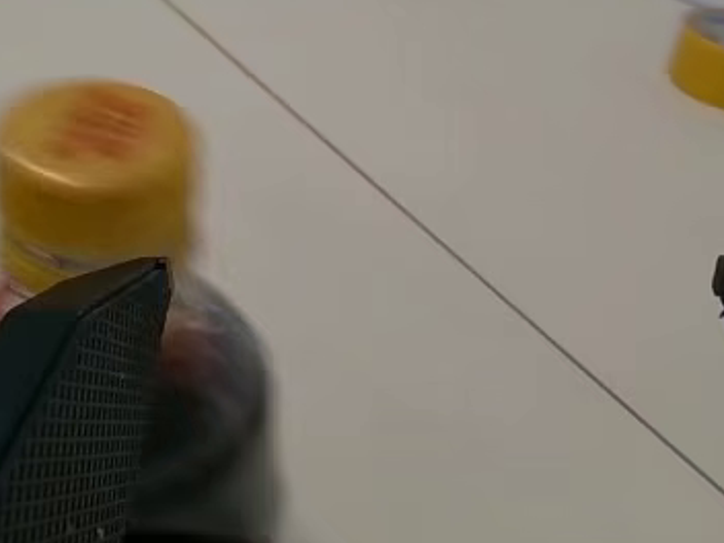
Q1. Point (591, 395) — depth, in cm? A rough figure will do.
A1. 33 centimetres from the camera.

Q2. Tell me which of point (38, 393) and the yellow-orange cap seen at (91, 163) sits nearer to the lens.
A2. It's point (38, 393).

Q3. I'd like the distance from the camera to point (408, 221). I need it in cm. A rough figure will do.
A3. Point (408, 221) sits about 40 centimetres away.

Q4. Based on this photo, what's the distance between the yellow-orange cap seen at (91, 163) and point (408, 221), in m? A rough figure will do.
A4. Close to 0.29 metres.

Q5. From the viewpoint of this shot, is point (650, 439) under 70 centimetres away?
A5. yes

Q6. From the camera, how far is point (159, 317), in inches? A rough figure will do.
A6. It's about 4 inches away.

